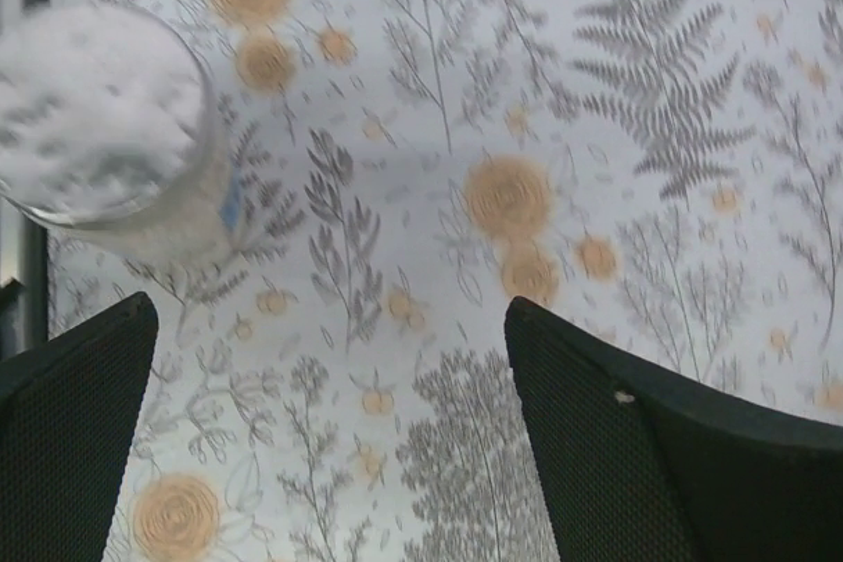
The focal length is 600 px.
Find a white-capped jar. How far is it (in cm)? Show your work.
Location: (94, 124)
Opposite edges: (73, 235), (154, 16)
Size in pixels = √((154 - 73)² + (235 - 16)²) = 233 px
Real size ≈ 5.7 cm
Distance = focal length × real size / size in pixels = 600 × 5.7 / 233 = 14.7 cm
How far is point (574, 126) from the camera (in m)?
0.314
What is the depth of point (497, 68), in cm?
31.4
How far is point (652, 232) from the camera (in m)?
0.311
